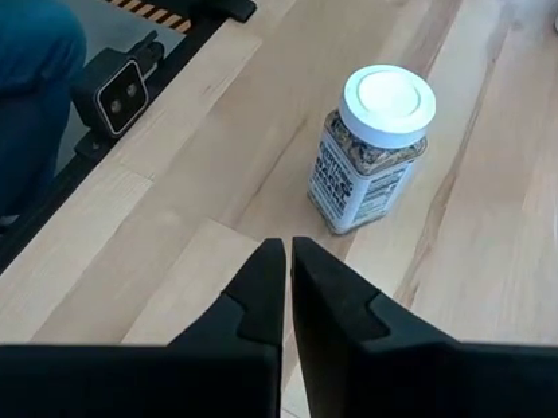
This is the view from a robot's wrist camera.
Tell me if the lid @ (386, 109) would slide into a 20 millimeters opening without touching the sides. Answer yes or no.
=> no
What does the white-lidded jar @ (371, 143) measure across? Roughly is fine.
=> 2 inches
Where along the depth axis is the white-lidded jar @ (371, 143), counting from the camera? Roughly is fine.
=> 8 inches
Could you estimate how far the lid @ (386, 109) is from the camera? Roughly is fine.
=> 8 inches
